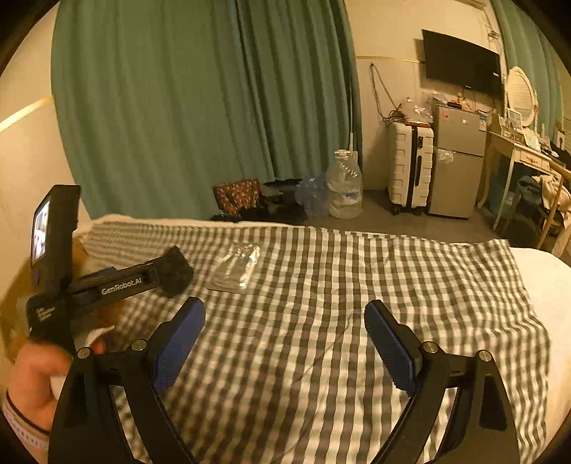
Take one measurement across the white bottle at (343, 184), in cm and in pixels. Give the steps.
Real span ~ 23.2 cm
Edge pixels: (326, 184), (362, 184)
Apparent span = 362 - 326 = 36 px
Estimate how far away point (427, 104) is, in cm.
108.3
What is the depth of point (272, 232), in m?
0.35
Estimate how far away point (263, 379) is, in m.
0.18
